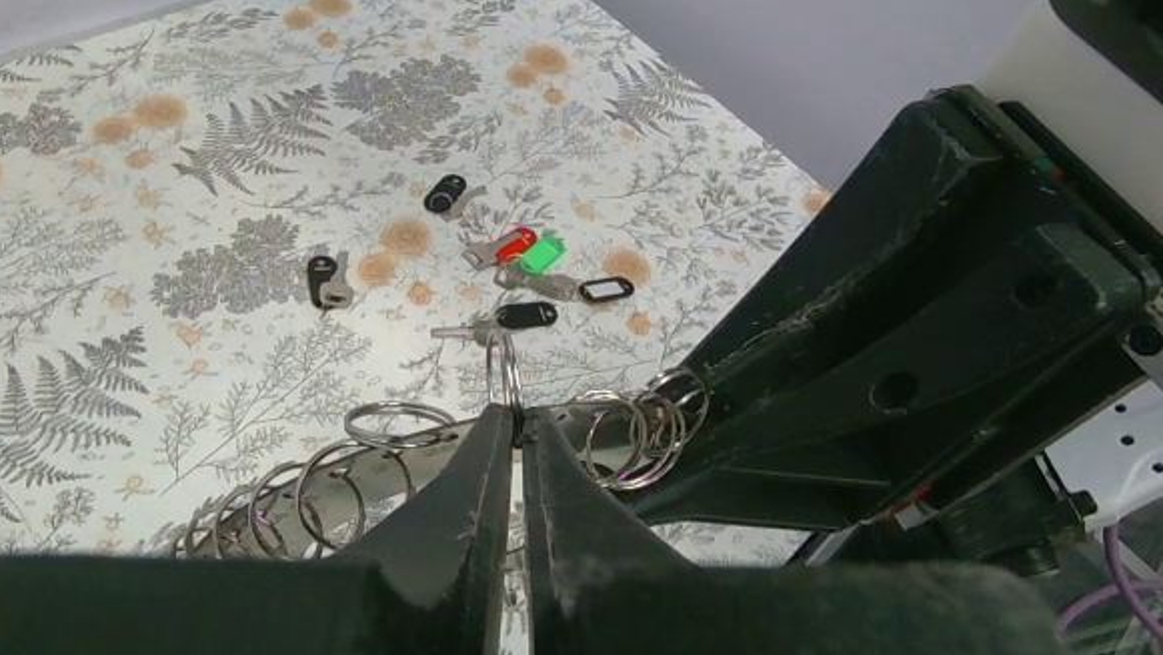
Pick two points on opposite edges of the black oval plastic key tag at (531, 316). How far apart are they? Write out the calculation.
True size ≈ 4.6 cm
Edges: (495, 316), (555, 316)
Apparent size = 555 - 495 = 60 px
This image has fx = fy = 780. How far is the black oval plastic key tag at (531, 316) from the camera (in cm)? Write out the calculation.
Depth = focal length · true size / apparent size = 780 · 4.6 / 60 = 59.8 cm
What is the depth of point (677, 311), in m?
0.633
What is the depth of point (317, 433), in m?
0.516
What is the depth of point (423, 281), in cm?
60.2
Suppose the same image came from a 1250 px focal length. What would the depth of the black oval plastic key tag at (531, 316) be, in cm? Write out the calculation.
Depth = focal length · true size / apparent size = 1250 · 4.6 / 60 = 95.8 cm
